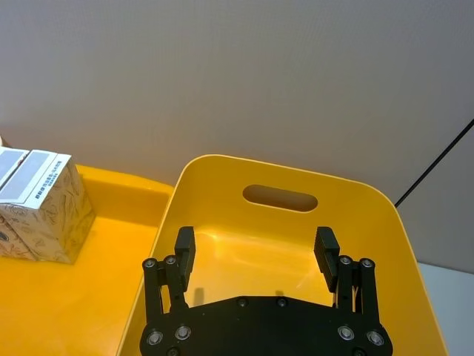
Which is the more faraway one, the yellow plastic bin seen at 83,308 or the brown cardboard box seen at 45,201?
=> The yellow plastic bin.
